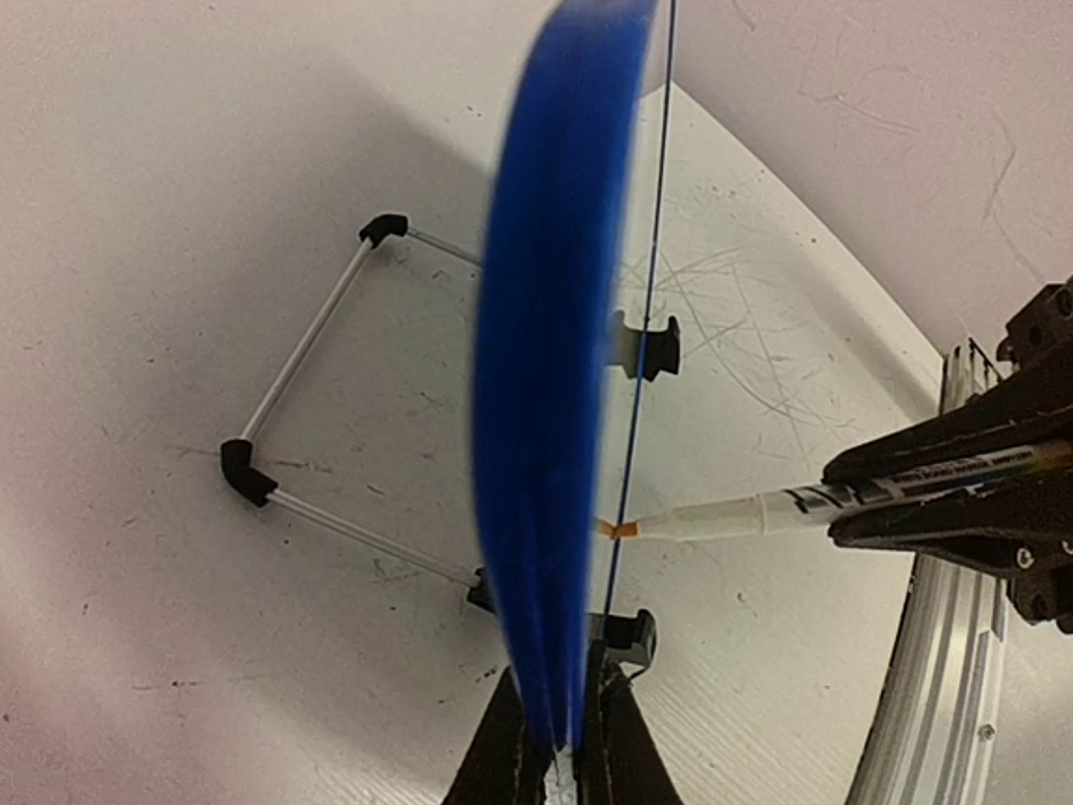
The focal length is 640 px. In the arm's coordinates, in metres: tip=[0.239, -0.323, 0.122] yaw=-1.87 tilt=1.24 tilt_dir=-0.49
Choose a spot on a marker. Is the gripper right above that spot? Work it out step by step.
Marker: pixel (792, 507)
Spot straight below the gripper: (380, 746)
Gap right in the image ≈ 0.054 m
Gap up in the image ≈ 0.044 m
Image right, in the arm's axes = (cos(yaw), sin(yaw)) = (cos(-1.87), sin(-1.87)) = (-0.295, -0.956)
Image up, in the arm's axes = (-sin(yaw), cos(yaw)) = (0.956, -0.295)
Move = gap right · image right + gap up · image up = 0.054 · (-0.295, -0.956) + 0.044 · (0.956, -0.295) = (0.026, -0.065) m
Goal = tip + move = (0.239, -0.323) + (0.026, -0.065) = (0.265, -0.388) m
Distance to move = √(0.026² + (-0.065)²) = 0.070 m
Lined up (within 0.02 m)? 0.070 ≥ 0.02, so no
